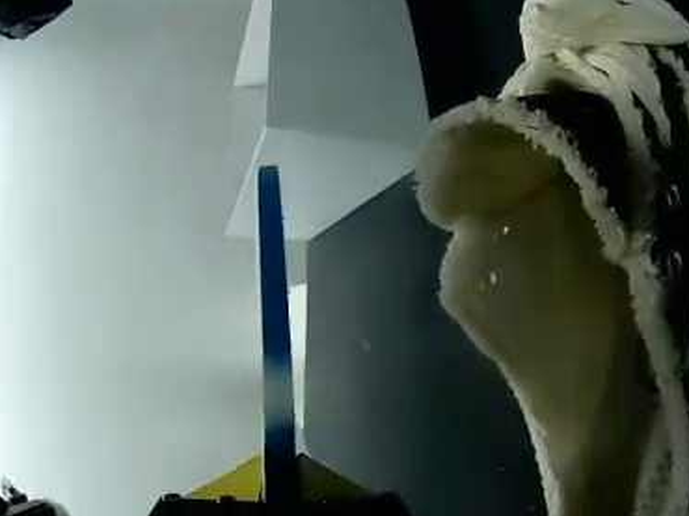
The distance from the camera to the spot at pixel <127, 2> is 4.4 ft.
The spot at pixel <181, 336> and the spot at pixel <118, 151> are 2.5 ft apart.
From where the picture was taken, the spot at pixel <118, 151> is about 4.3 ft away.
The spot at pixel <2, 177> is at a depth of 3.7 ft.
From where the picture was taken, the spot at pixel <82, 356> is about 3.9 ft away.
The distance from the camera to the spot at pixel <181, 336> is 4.4 ft.
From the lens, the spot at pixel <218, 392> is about 4.5 ft away.
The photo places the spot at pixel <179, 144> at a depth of 4.6 ft.
